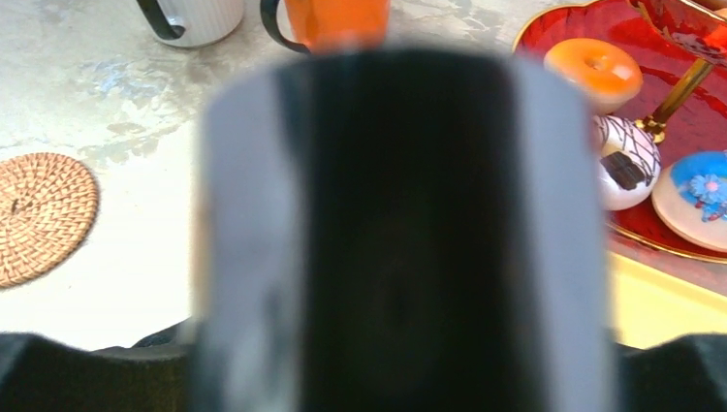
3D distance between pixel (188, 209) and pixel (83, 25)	234 millimeters
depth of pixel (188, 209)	284 millimeters
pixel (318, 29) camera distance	324 millimeters
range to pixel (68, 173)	295 millimeters
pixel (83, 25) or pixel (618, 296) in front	pixel (618, 296)
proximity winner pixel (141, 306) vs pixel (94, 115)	pixel (141, 306)
